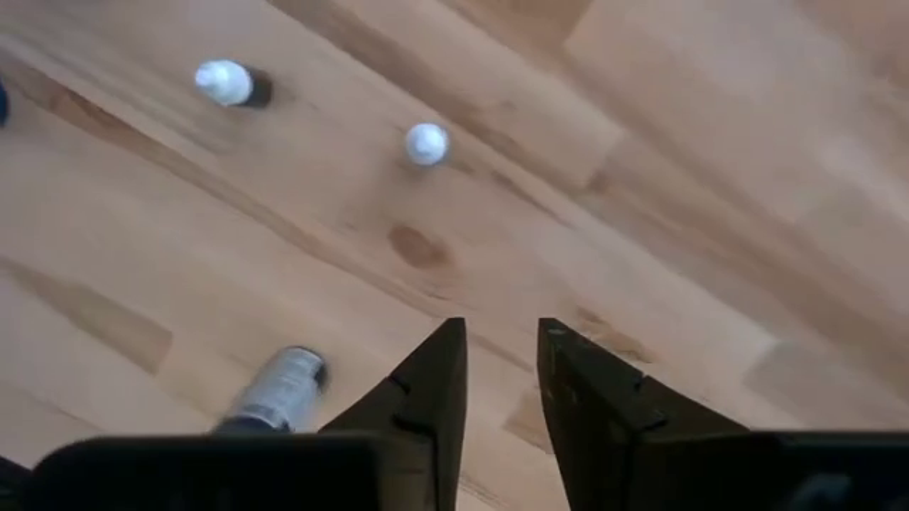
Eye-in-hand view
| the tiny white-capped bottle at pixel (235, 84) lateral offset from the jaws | Left by 4.2 in |
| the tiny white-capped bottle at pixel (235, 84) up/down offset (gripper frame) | Up by 2.2 in |
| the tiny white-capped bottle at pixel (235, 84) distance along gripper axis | 4.4 in |
